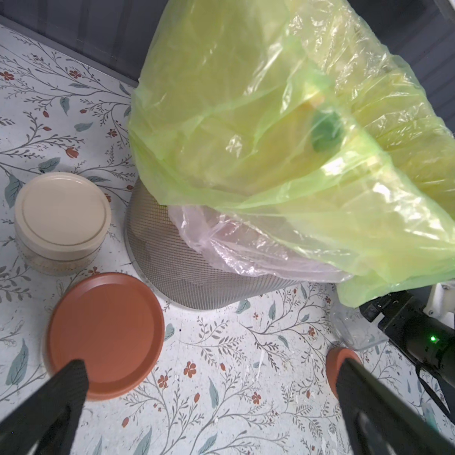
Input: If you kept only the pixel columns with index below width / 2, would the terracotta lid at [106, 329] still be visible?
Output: Yes
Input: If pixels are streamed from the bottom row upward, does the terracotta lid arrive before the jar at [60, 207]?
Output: Yes
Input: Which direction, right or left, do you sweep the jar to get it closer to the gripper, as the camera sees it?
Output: Right
